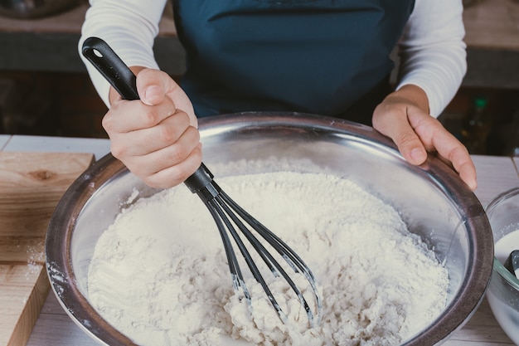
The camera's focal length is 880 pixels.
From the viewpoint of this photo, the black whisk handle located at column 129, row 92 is 24 inches away.
